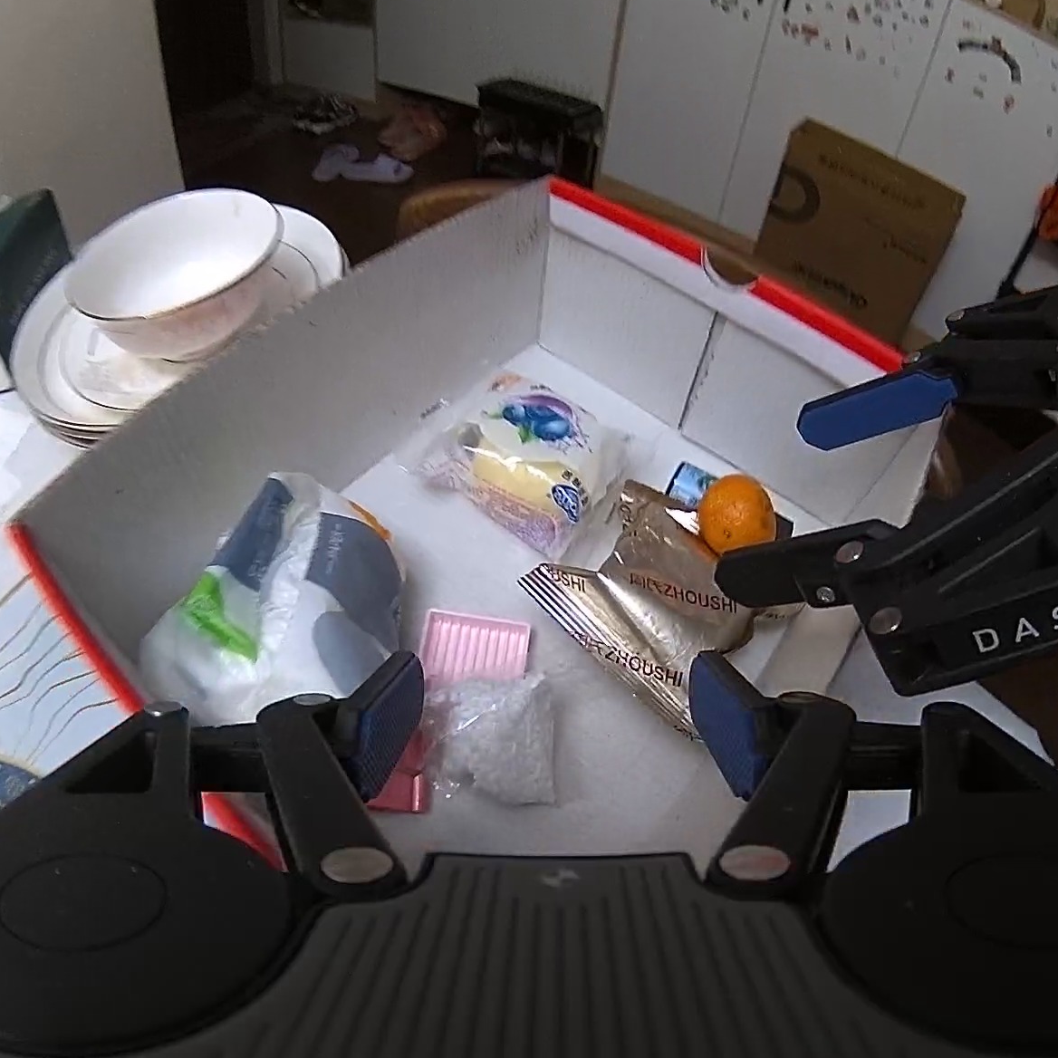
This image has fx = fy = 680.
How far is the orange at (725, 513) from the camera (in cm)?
29.0
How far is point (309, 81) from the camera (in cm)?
235.4
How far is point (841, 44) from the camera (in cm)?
125.3
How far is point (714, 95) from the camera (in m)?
1.540
